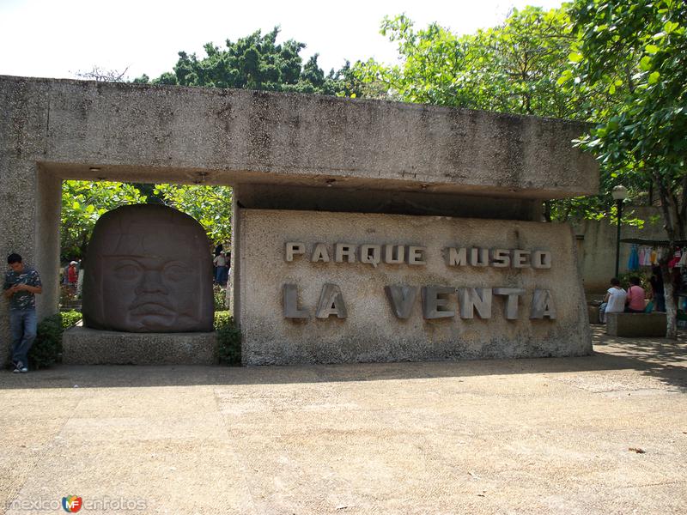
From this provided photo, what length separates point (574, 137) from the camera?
33.3 feet

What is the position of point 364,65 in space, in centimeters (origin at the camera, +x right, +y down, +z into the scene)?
(55, -502, 1770)

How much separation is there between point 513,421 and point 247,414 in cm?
243

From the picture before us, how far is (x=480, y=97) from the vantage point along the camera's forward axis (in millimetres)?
14969

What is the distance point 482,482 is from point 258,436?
1858 mm

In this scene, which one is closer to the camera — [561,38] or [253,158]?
[253,158]

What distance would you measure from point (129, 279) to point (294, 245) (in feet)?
7.41

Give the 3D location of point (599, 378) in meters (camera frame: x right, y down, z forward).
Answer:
(3.24, 1.53, 8.57)

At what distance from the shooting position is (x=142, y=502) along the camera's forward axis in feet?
13.1

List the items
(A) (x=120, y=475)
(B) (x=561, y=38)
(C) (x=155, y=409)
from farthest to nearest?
(B) (x=561, y=38)
(C) (x=155, y=409)
(A) (x=120, y=475)

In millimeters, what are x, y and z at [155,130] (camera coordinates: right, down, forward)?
(-2385, -1603, 8570)

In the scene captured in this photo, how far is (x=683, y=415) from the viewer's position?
6574 mm

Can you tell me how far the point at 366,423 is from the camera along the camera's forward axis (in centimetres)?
601

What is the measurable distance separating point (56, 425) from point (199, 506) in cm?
218

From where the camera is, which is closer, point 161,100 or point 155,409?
point 155,409

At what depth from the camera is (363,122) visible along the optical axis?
9156 mm

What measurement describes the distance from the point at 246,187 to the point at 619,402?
568cm

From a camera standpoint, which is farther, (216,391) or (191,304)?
(191,304)

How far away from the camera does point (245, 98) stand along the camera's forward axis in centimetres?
880

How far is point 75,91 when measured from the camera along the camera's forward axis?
8.39 metres

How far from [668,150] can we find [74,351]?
7898 millimetres

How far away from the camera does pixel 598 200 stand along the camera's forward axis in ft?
63.0

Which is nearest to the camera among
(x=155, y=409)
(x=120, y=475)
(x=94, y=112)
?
(x=120, y=475)
